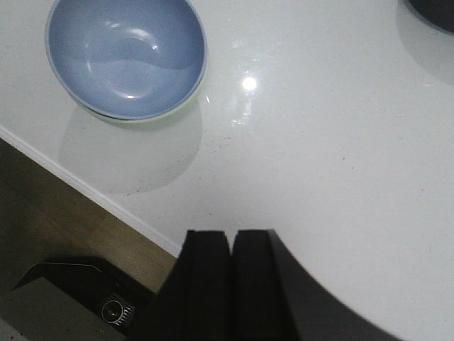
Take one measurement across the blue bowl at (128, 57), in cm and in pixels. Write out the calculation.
Real size ~ 13.2 cm
Opposite edges: (49, 60), (206, 60)
Apparent size = 206 - 49 = 157 px
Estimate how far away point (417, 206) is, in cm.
34.3
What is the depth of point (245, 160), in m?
0.35
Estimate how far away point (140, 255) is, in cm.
101.3
